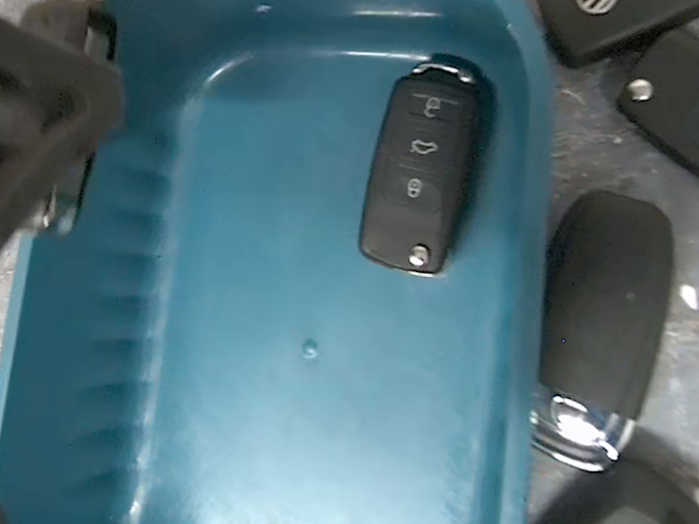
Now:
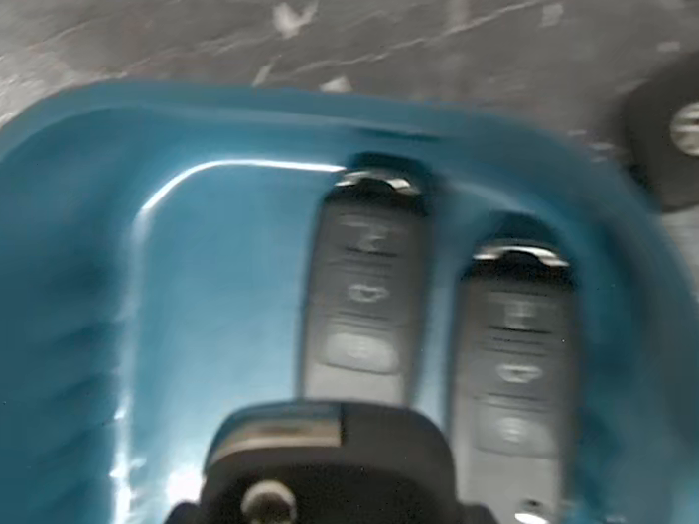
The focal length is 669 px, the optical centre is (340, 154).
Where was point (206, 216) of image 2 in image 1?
[238, 93]
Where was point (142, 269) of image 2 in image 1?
[192, 140]
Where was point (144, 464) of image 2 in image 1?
[186, 292]
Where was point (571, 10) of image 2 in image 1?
out of view
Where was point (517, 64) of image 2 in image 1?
out of view
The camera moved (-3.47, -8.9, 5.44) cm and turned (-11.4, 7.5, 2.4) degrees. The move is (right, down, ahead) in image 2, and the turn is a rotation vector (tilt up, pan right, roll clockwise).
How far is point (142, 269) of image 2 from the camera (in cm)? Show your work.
In image 1: (192, 140)
Lens distortion: small, but non-square pixels can throw off triangulation
Depth ≈ 20.4 cm
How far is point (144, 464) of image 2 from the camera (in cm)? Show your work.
In image 1: (186, 292)
Lens distortion: small, but non-square pixels can throw off triangulation
Depth ≈ 21.0 cm
